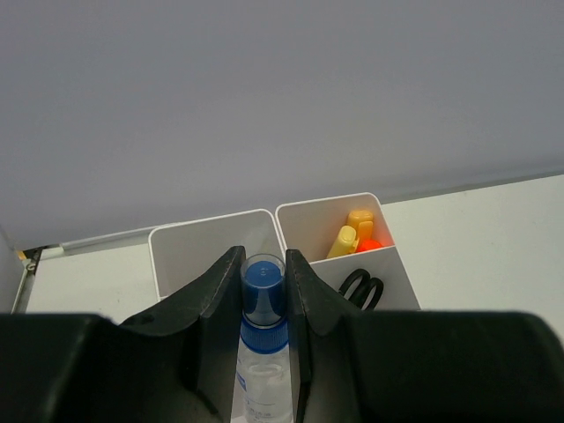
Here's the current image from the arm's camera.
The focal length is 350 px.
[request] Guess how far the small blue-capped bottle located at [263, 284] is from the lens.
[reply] About 12.3 cm.
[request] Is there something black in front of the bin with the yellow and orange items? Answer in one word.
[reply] Yes
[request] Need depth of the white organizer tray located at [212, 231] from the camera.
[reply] About 26.8 cm.
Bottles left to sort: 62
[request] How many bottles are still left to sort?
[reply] 62 bottles
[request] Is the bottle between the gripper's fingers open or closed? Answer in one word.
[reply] Closed
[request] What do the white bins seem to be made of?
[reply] They seem to be made of plastic.
